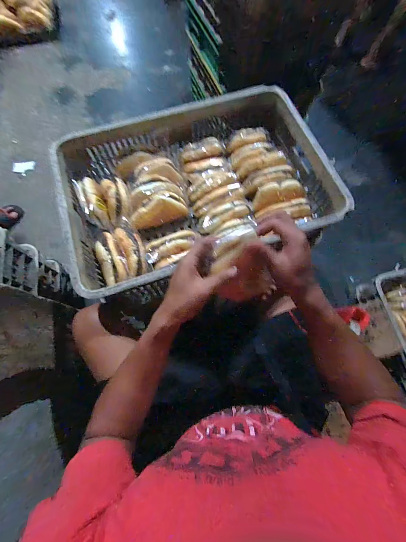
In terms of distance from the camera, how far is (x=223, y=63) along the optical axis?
957 mm

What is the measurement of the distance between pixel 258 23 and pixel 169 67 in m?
0.891

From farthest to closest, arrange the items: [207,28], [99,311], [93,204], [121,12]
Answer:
[121,12]
[207,28]
[93,204]
[99,311]

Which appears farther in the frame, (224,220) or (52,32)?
(52,32)

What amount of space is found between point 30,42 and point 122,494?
7.820ft

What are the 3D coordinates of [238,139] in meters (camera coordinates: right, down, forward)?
(0.101, -0.368, 0.659)

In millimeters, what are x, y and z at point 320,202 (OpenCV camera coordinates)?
(302, -176, 607)

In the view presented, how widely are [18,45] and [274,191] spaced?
6.728 feet

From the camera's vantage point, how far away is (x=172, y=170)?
64.2 cm

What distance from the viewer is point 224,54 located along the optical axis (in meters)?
0.936

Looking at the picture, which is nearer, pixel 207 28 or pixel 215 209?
pixel 215 209

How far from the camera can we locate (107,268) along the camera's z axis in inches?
21.13

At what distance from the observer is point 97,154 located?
0.618 metres

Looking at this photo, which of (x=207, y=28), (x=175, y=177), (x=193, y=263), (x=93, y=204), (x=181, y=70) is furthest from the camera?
(x=181, y=70)

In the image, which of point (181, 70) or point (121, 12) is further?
point (121, 12)

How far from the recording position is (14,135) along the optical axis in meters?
1.320

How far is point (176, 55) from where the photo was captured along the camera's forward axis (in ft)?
4.743

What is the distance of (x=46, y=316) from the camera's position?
1.800ft

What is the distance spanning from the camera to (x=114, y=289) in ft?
1.459

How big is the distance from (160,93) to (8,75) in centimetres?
90.6

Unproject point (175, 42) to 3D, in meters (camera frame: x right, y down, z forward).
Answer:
(-0.163, -1.364, 1.405)

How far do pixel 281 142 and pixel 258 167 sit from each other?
0.123m

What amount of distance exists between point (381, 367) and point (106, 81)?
6.120 ft
